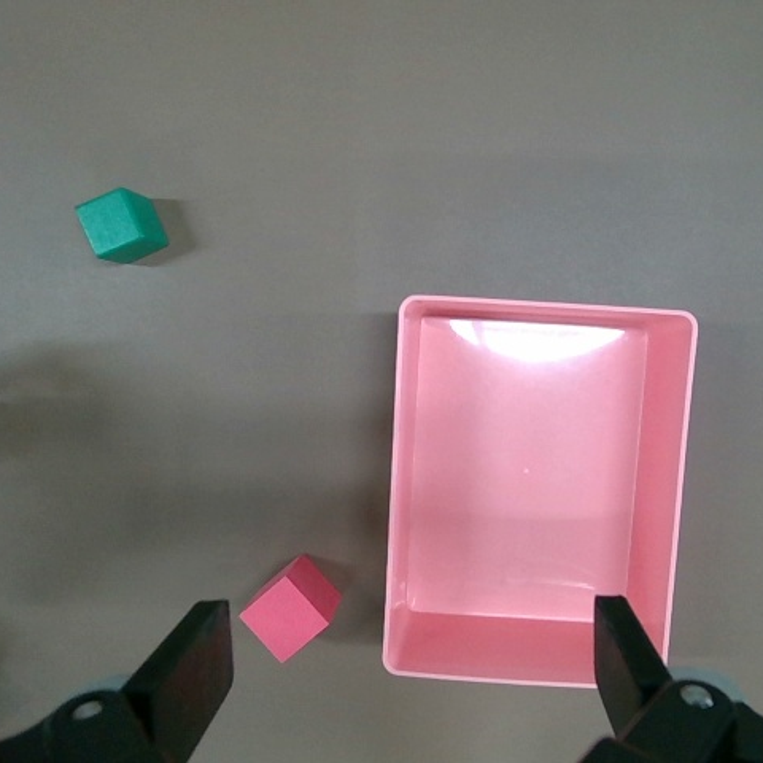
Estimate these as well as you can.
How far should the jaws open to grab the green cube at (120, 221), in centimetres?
Around 6.3 cm.
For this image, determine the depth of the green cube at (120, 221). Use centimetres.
Around 54.3 cm.
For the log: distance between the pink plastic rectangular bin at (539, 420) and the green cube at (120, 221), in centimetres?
Around 42.3 cm.
